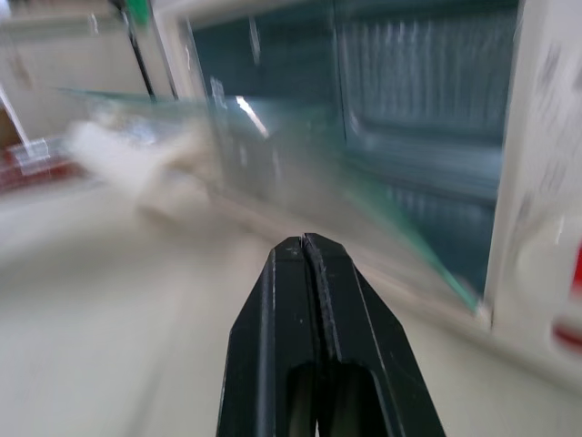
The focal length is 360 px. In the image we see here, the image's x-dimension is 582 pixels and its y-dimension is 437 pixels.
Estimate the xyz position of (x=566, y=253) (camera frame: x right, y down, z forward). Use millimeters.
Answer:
(106, 13, 133)

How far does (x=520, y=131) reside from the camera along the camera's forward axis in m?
0.132

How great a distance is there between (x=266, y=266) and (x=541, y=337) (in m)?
0.149

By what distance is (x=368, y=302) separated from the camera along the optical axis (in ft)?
0.218

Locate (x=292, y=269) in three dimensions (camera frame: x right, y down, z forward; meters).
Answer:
(0.002, 0.010, 0.072)

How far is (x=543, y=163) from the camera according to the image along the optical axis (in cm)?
12.9

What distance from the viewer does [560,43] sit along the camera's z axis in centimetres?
11.1

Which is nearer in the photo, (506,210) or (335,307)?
(335,307)

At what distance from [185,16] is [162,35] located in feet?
0.096

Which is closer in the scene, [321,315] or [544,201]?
[321,315]

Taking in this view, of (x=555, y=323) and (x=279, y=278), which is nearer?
(x=279, y=278)

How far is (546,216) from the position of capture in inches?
5.32

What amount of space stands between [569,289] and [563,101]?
0.072 metres

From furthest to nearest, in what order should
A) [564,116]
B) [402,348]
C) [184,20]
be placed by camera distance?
[184,20], [564,116], [402,348]

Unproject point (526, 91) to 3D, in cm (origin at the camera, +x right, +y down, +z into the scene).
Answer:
(8.5, -4.5, 12.5)

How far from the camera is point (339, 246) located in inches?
3.28

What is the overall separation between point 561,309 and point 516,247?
0.097ft

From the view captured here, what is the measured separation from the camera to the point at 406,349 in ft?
0.199

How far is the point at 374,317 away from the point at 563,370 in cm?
15.6

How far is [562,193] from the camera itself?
126mm

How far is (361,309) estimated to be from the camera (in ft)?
0.212

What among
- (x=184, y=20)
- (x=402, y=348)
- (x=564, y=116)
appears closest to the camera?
(x=402, y=348)
